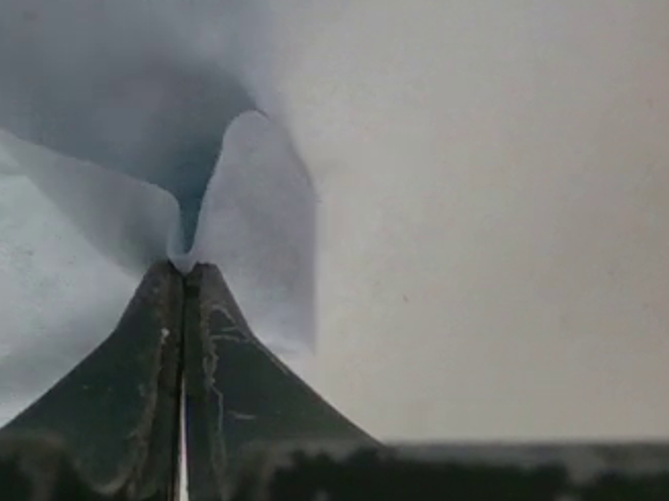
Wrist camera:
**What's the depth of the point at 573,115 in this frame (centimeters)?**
19.2 cm.

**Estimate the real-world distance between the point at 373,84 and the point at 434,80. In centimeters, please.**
1.3 cm.

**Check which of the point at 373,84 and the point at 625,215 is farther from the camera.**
The point at 625,215.

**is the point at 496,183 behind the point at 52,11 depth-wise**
Yep.

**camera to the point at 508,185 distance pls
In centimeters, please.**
19.6 cm.

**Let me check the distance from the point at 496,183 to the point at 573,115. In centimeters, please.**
2.1 cm.

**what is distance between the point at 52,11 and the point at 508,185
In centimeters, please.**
10.4 cm.

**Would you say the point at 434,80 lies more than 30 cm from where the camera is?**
Nope.

